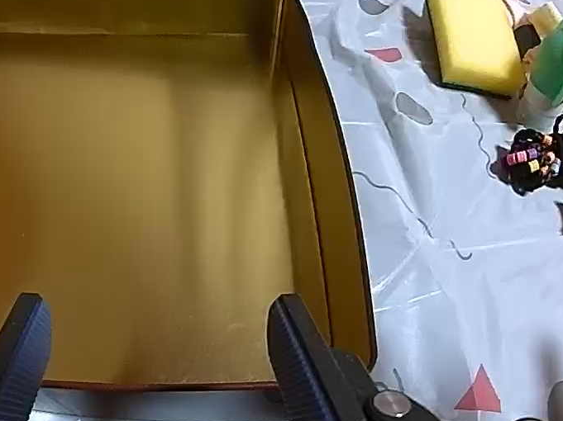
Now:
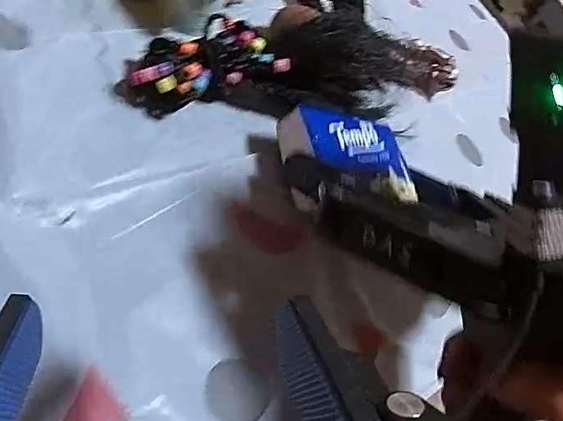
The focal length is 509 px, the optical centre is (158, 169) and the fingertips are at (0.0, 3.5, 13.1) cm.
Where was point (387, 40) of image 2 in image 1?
out of view
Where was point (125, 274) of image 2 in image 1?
[509, 305]
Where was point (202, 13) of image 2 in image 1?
[550, 114]
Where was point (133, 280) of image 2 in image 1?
[514, 311]
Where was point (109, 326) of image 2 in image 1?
[497, 340]
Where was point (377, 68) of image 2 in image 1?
out of view
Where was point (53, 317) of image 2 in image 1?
[464, 327]
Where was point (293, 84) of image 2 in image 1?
out of view
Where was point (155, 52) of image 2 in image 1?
[521, 141]
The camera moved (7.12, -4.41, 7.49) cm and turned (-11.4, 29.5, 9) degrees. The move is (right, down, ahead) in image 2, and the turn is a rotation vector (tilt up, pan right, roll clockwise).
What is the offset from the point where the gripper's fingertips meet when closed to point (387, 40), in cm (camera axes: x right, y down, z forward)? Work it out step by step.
In image 1: out of view, so can't triangulate
Depth by eye ≈ 28.5 cm
Right of the camera ≈ 14.2 cm
Down from the camera ≈ -8.0 cm
From the fingertips = (right, down, depth) − fingertips = (14.2, -8.0, 28.5) − (0.0, 3.5, 13.1) = (14.2, -11.5, 15.4) cm
If I closed now, would that point be between the fingertips? no
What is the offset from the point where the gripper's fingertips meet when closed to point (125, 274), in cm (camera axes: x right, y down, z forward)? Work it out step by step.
In image 1: (509, 305)
Lens distortion: too large to triangulate
Depth by eye ≈ 21.1 cm
Right of the camera = (x − centre x) × depth / focal length = (125 − 158) × 21.1 / 509 = -1.4 cm
Down from the camera = (y − centre y) × depth / focal length = (274 − 169) × 21.1 / 509 = 4.4 cm
From the fingertips = (right, down, depth) − fingertips = (-1.4, 4.4, 21.1) − (0.0, 3.5, 13.1) = (-1.4, 0.9, 8.0) cm
If I closed now, would that point be between the fingertips? no
